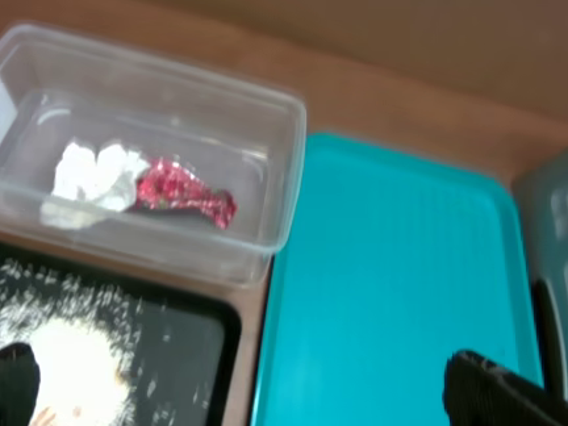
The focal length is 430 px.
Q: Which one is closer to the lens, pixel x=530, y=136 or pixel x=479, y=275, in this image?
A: Pixel x=479, y=275.
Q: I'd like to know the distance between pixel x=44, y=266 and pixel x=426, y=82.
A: Around 0.600 metres.
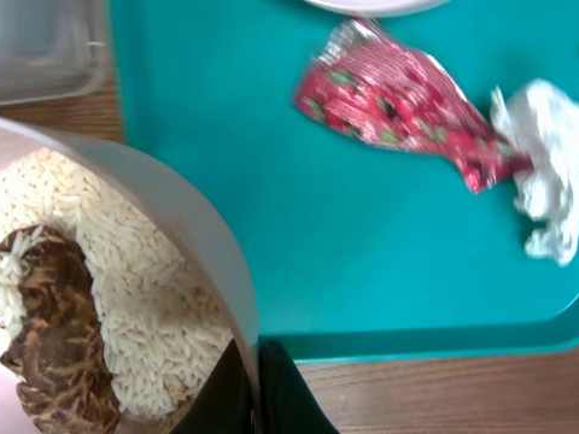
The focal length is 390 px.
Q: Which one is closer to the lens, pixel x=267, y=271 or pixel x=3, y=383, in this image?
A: Pixel x=3, y=383.
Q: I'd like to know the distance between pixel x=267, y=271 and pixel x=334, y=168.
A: Around 0.082 metres.
